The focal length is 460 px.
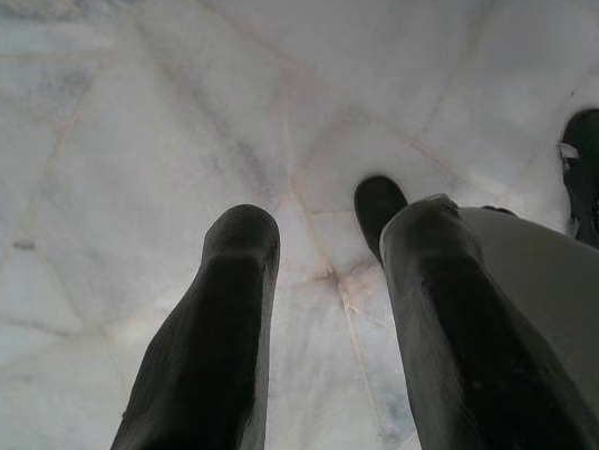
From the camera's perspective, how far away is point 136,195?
59.3 centimetres

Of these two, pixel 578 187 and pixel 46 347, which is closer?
pixel 578 187

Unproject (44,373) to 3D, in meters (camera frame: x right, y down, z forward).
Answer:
(-0.370, 0.215, 0.658)

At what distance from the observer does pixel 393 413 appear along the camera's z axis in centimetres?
64.2

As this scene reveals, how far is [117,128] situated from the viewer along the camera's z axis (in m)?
0.574

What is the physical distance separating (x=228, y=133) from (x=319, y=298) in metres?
0.247

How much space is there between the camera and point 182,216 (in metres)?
0.595

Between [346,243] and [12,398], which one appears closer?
[346,243]

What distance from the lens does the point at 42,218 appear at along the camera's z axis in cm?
60.7

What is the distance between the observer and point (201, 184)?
1.919 ft

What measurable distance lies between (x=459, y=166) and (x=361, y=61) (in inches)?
6.98

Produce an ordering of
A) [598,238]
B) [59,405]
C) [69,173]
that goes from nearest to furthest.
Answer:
[598,238] < [69,173] < [59,405]

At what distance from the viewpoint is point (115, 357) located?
0.647 m

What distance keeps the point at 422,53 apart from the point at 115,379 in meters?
0.605

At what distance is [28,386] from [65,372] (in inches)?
2.47

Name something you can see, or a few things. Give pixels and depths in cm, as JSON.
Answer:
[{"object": "floor", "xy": [164, 111], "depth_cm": 56.5}]

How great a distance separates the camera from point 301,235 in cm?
59.4

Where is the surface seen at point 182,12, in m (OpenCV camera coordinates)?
(-0.141, -0.256, 0.536)
